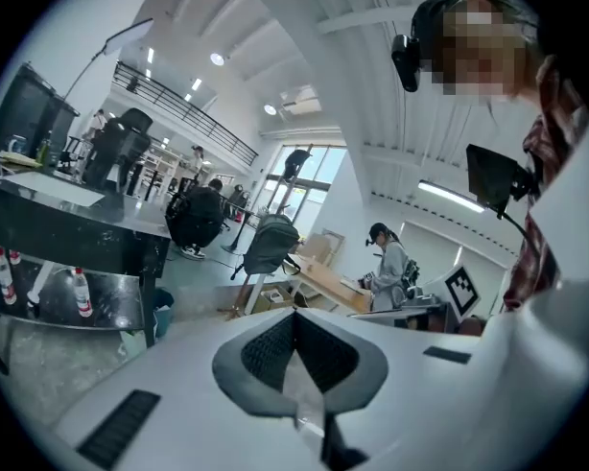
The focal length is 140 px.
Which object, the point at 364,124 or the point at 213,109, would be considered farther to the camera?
the point at 213,109

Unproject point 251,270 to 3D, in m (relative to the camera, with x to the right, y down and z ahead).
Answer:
(-0.287, 0.240, 0.935)

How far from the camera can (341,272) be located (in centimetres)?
371.3

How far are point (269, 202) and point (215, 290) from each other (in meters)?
5.123

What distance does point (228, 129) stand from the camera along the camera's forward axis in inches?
200.74

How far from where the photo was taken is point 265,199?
613.0 cm

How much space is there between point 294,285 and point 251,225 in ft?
15.282

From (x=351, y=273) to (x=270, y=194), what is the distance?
4.467 metres

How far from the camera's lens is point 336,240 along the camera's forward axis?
3.997m

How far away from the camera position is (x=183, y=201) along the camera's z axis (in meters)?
1.253

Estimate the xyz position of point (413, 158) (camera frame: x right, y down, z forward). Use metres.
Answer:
(1.802, -1.159, 1.660)

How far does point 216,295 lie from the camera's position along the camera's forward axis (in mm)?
1183

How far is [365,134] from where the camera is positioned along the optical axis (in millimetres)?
1922

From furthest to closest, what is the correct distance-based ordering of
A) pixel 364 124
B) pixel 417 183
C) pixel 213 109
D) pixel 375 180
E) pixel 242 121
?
pixel 242 121 > pixel 213 109 > pixel 375 180 > pixel 417 183 > pixel 364 124

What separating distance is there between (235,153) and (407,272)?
7.314 meters

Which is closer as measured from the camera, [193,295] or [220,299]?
[193,295]

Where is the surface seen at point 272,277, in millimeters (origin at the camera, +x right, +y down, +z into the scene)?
(-303, 596, 1972)

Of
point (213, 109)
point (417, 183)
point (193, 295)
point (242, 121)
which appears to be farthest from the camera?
point (242, 121)

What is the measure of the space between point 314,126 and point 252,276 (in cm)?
566.1

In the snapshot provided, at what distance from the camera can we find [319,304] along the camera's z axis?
7.274 feet

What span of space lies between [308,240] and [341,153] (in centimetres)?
347.1

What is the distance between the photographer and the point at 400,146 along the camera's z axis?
1.701 meters

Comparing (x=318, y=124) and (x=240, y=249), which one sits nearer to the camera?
(x=240, y=249)
